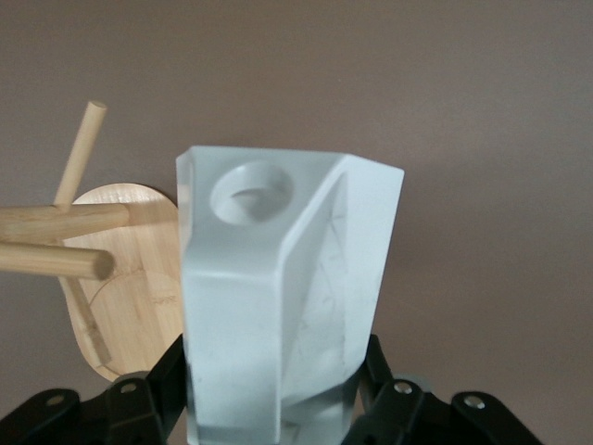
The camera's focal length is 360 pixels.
The depth at point (259, 78) is 15.3 inches.
Point (570, 323) and point (299, 84) are 18.4 inches apart.
For point (156, 227) versus point (570, 323), the deeper object is point (570, 323).
Point (67, 147) sits 14.3 inches from the camera.
Point (196, 310) and point (156, 227) sit about 11.7 inches from each other.
